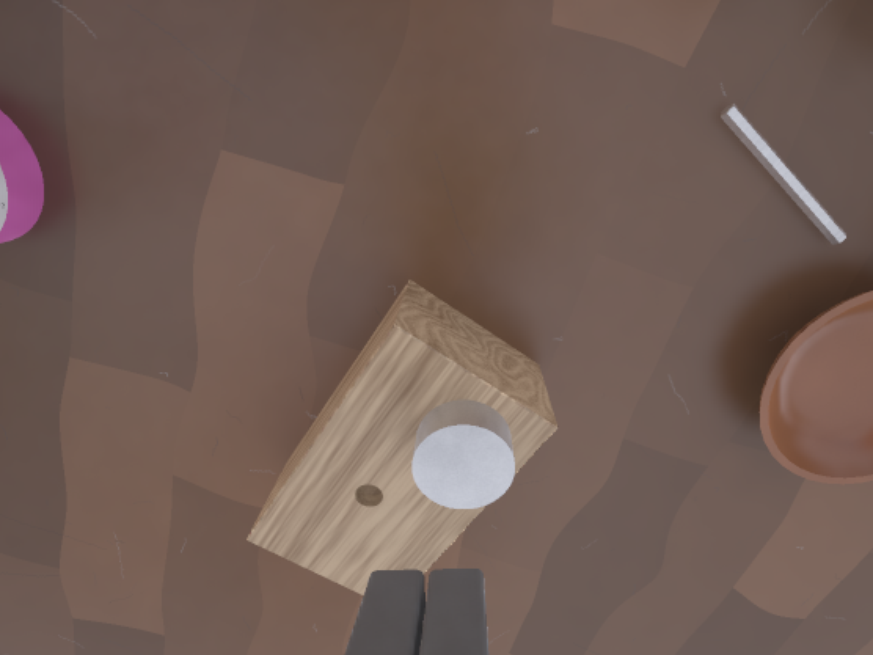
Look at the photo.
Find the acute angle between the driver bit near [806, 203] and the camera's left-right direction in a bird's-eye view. Around 39 degrees
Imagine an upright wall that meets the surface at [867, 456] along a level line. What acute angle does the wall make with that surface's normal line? Around 52 degrees
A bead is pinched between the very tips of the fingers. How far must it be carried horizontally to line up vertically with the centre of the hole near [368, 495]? Around 0.027 m
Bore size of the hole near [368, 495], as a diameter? Around 0.009 m
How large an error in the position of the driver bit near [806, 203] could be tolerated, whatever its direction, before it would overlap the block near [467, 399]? Around 0.098 m
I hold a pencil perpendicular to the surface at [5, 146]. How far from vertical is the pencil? Around 90 degrees
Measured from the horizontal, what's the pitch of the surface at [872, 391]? Around 0 degrees
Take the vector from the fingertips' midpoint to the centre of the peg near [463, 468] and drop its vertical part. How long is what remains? Around 0.011 m
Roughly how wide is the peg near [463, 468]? Around 0.029 m
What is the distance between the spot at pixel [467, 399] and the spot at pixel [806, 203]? Around 0.127 m
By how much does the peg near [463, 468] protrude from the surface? Around 0.014 m
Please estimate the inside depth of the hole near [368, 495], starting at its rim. Around 0.006 m
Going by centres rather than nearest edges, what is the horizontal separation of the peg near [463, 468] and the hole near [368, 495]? Around 0.037 m
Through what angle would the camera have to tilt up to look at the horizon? Around 68 degrees
